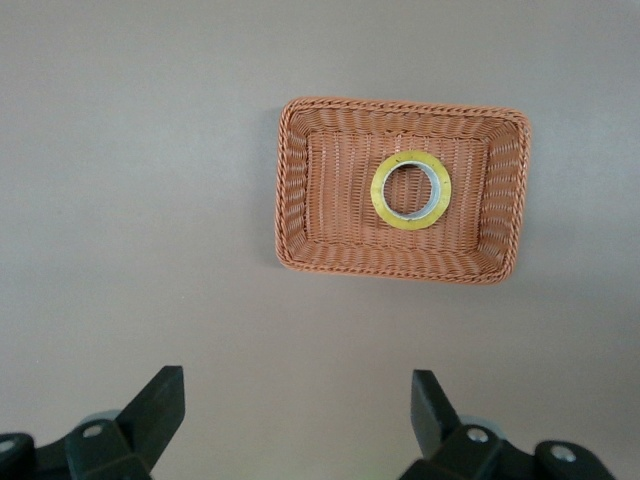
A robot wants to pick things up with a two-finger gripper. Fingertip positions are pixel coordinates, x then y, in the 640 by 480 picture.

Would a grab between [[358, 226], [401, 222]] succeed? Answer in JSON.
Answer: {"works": false, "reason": "finger_hits_object"}

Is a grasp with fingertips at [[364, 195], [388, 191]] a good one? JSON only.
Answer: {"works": true}

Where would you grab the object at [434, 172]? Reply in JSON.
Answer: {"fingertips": [[409, 173], [412, 145]]}

